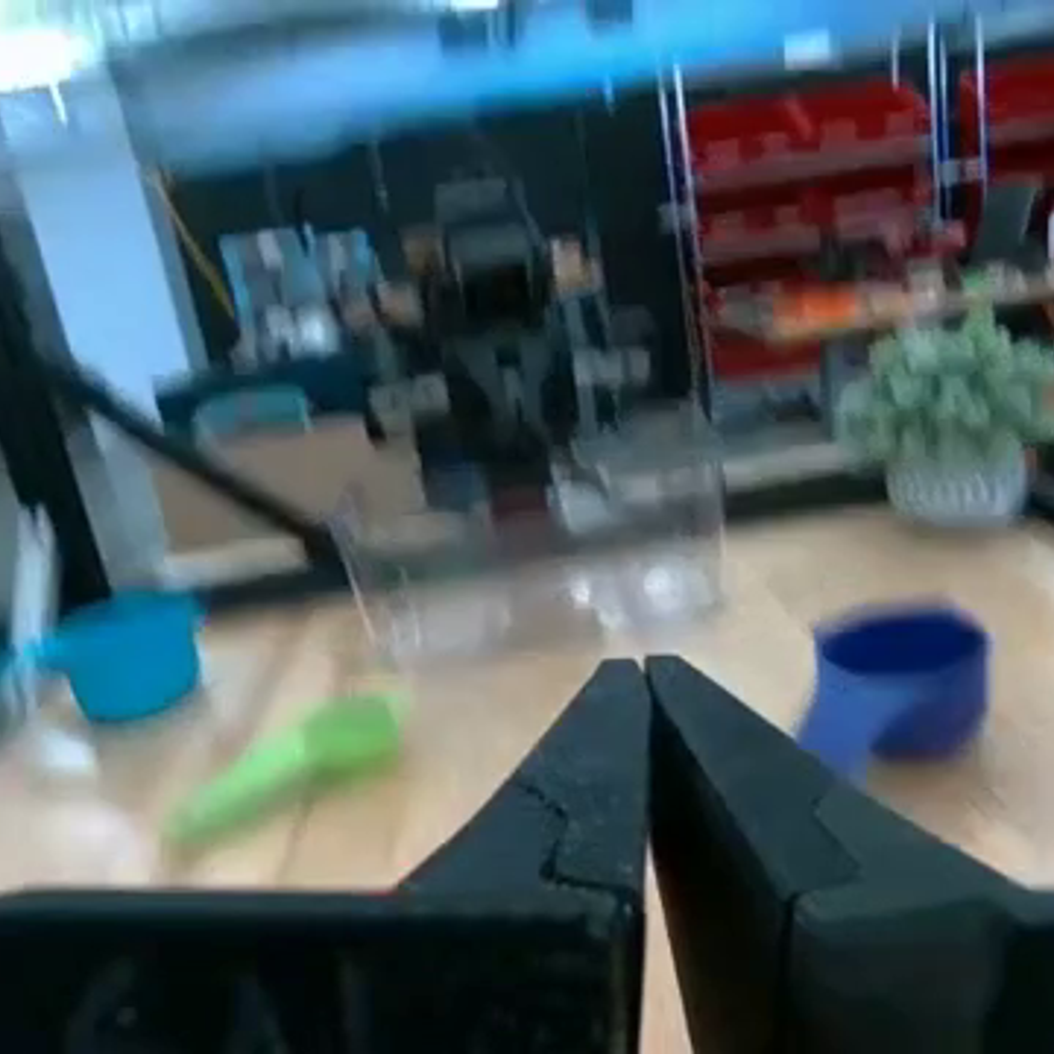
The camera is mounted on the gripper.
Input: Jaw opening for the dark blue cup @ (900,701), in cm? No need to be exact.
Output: about 7 cm
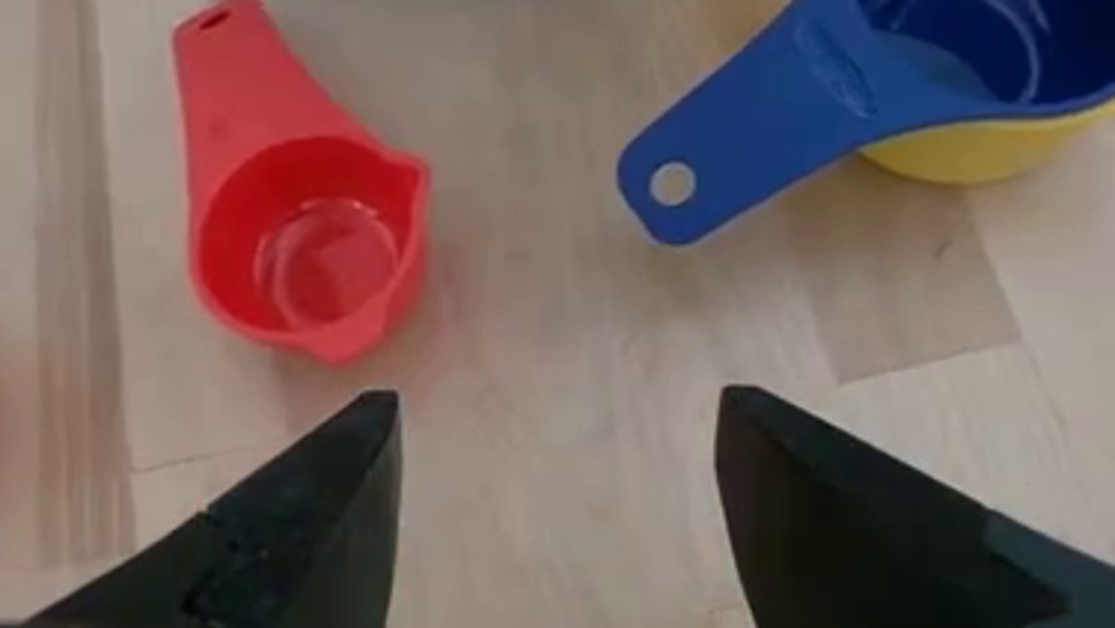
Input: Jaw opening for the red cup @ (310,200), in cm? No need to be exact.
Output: about 6 cm
